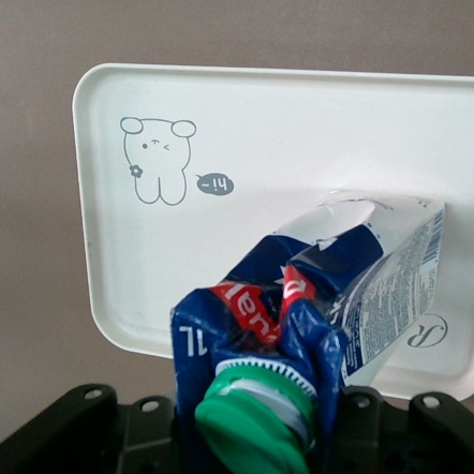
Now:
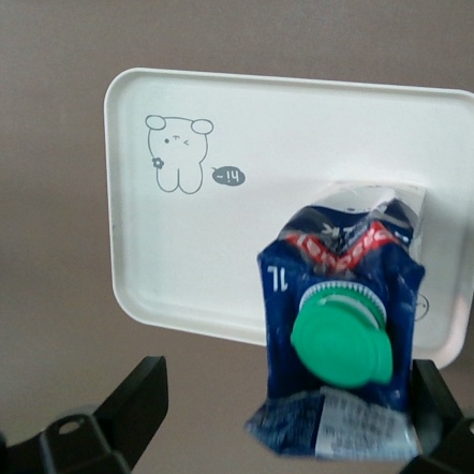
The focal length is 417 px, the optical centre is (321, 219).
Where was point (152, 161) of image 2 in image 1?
[130, 169]
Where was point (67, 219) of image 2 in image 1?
[39, 235]
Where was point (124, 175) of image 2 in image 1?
[100, 185]
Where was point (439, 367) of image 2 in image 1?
[459, 398]
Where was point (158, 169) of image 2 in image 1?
[136, 179]
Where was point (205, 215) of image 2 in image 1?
[190, 228]
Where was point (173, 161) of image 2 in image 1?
[152, 168]
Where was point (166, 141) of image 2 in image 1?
[144, 146]
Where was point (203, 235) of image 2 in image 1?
[189, 251]
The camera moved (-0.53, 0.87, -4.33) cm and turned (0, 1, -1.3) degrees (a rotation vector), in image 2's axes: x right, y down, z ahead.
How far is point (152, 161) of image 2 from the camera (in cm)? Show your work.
Match in image 1: (130, 169)
Lens distortion: small
Corrected for the turn = (130, 169) rotated by (0, -1, 1.3) degrees = (122, 164)
Parallax in x = 122 − 152 = -30 px
Pixels from centre = 122 − 321 = -199 px
Depth = (focal length × move right − pixels from centre × move ahead) ÷ parallax = (417 × (-0.53) − (-199) × (-4.33)) ÷ (-30) = (-221.01 − 861.67) ÷ (-30) = -1082.68 ÷ (-30) = 36.1 cm
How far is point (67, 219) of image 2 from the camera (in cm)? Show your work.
Match in image 1: (39, 235)
Lens distortion: small
Corrected for the turn = (39, 235) rotated by (0, -1, 1.3) degrees = (28, 229)
Parallax in x = 28 − 67 = -39 px
Pixels from centre = 28 − 321 = -293 px
Depth = (focal length × move right − pixels from centre × move ahead) ÷ parallax = (417 × (-0.53) − (-293) × (-4.33)) ÷ (-39) = (-221.01 − 1268.69) ÷ (-39) = -1489.7 ÷ (-39) = 38.2 cm
